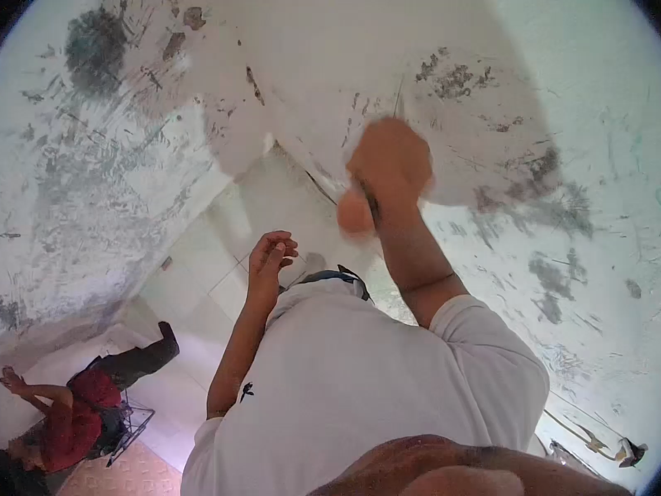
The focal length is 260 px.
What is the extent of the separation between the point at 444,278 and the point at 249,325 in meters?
0.33

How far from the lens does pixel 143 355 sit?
1251 mm

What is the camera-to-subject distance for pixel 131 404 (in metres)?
1.20

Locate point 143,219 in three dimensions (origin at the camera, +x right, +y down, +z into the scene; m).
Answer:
(-0.776, -0.123, 0.843)

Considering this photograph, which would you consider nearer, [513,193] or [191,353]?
[513,193]

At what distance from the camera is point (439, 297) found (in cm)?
36.2

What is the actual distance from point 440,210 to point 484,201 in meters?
0.15

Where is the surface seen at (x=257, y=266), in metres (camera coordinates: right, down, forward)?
(-0.119, 0.031, 0.405)

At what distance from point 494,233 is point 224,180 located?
1.27 metres

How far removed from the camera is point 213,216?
1.35 m

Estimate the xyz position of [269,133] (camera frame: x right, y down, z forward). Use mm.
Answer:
(-322, -607, 1224)

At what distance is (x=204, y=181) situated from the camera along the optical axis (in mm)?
1069

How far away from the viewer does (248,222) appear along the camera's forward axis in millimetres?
1382

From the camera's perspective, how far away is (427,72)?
225 mm

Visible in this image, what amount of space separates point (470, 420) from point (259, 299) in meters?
0.34

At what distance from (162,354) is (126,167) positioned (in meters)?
1.30

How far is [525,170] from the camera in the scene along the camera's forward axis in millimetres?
212

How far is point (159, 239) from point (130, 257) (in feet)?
0.66

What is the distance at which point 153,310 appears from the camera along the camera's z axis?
4.414 feet
